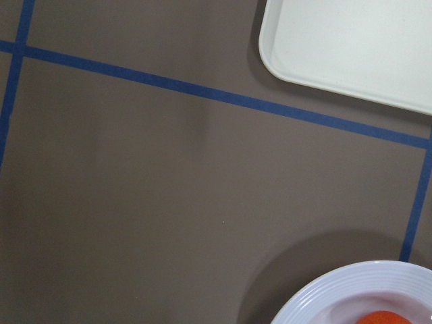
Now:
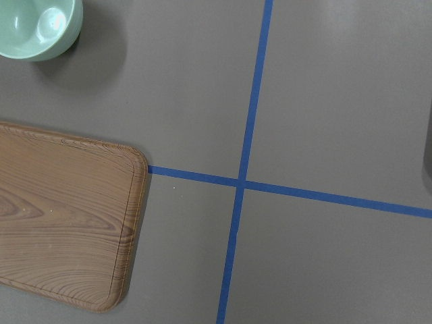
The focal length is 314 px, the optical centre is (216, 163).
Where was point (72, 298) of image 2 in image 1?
out of view
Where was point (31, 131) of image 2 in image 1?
out of view
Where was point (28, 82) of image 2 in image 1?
out of view
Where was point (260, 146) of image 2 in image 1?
[46, 0]
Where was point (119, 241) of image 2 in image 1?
out of view
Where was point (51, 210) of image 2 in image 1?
out of view
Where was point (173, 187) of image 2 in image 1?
out of view
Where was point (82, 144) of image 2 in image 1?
out of view
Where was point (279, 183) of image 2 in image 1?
[69, 52]
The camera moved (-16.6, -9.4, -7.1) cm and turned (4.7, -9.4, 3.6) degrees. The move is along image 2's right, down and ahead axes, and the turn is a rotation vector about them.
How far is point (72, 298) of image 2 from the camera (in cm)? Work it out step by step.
Same point in image 1: out of view, so can't triangulate
Estimated depth ~ 39.8 cm
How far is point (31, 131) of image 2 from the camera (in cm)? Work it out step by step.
Same point in image 1: out of view, so can't triangulate
Estimated depth ~ 41.6 cm
